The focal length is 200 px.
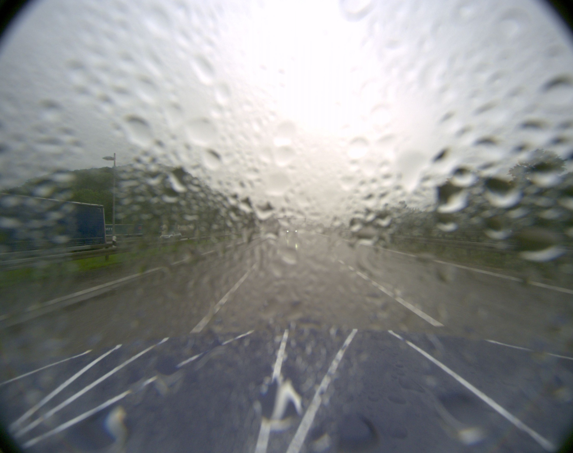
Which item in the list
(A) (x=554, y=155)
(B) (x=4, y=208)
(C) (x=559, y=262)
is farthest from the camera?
(A) (x=554, y=155)

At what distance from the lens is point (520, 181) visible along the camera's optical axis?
1024 inches

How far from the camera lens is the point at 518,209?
27.3m

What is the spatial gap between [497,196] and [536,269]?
3962 cm

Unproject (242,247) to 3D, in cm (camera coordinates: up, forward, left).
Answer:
(-160, 1717, 387)

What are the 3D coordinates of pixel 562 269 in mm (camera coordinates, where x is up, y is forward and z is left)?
(-1203, 5971, -8163)

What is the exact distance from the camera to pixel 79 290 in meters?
5.91

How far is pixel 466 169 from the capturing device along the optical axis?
1384 inches

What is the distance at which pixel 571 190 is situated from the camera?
72.5 feet

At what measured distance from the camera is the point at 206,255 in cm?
1254

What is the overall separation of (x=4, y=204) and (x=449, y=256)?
2271 centimetres

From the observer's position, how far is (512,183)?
89.5 ft

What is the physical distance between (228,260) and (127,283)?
4249 millimetres

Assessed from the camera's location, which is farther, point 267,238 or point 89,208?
point 89,208

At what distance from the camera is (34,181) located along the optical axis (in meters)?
74.7

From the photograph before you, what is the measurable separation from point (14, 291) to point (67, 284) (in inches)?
44.2

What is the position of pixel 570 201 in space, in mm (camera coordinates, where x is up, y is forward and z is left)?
(2945, 21904, -30842)

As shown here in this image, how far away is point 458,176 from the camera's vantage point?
35655 mm

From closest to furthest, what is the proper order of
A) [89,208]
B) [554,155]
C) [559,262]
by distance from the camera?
1. [559,262]
2. [89,208]
3. [554,155]

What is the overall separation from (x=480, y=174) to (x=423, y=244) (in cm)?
3542

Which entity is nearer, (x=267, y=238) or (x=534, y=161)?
(x=267, y=238)

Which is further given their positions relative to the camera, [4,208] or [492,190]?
[492,190]

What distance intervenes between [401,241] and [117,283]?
1419cm
